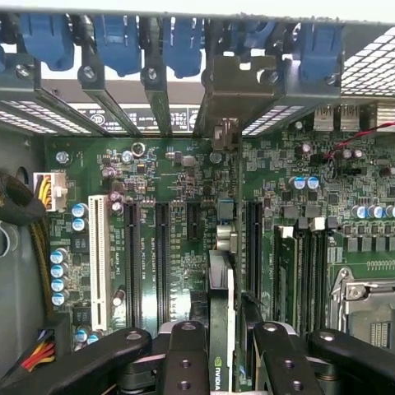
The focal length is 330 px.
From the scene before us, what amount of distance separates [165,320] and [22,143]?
0.477 feet

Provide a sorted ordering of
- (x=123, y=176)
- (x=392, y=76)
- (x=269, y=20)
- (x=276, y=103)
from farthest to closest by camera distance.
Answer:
(x=123, y=176), (x=392, y=76), (x=276, y=103), (x=269, y=20)

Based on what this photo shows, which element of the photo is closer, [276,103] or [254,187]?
[276,103]

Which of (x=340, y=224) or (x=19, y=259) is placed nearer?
(x=19, y=259)

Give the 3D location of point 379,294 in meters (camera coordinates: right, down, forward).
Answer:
(0.131, 0.070, 0.227)

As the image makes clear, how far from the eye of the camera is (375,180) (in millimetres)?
226

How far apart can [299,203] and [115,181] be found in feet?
0.414

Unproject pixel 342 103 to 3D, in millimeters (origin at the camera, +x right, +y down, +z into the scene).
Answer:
(90, -59, 198)

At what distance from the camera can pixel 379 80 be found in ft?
0.517

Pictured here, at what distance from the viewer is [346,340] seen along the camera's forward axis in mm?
97

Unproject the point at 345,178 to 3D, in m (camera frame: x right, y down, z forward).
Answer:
(0.104, -0.013, 0.225)

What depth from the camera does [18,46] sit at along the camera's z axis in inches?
4.10

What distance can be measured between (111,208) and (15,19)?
129 millimetres

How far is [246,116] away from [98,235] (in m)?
0.122

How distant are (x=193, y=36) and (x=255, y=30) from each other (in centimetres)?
2.1

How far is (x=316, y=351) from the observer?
0.095 meters

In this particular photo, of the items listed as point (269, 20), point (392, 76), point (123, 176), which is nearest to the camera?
point (269, 20)

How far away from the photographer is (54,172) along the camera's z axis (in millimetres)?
195

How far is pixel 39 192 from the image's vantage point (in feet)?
0.612

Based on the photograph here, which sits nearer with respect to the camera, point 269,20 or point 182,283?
point 269,20

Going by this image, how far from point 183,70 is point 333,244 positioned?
0.176 metres

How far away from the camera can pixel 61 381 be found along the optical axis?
0.076 meters

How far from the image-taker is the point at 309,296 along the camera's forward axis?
0.226 meters
